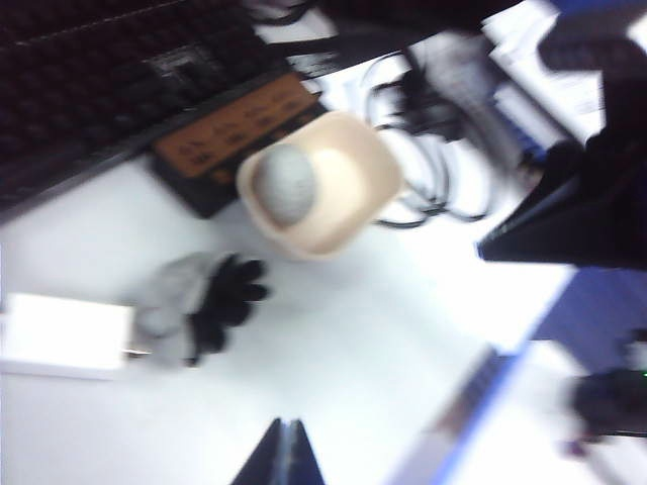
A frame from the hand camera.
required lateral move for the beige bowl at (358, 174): Right
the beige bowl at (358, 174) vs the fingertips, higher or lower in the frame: Higher
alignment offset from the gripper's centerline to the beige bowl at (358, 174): Right: 3.5 centimetres and down: 10.2 centimetres
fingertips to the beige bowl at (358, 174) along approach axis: 42.5 centimetres
